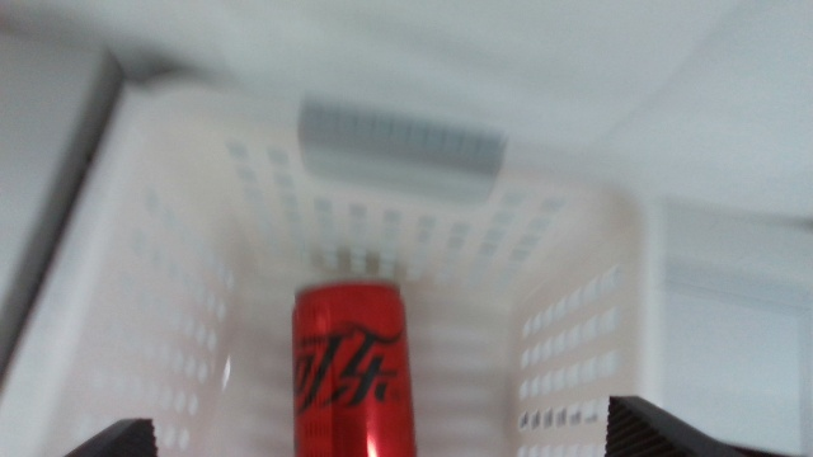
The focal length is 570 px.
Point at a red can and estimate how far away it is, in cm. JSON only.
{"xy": [349, 368], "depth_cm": 25.8}
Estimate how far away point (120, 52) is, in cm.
32.3
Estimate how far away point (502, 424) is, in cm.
31.8
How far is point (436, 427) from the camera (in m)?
0.314
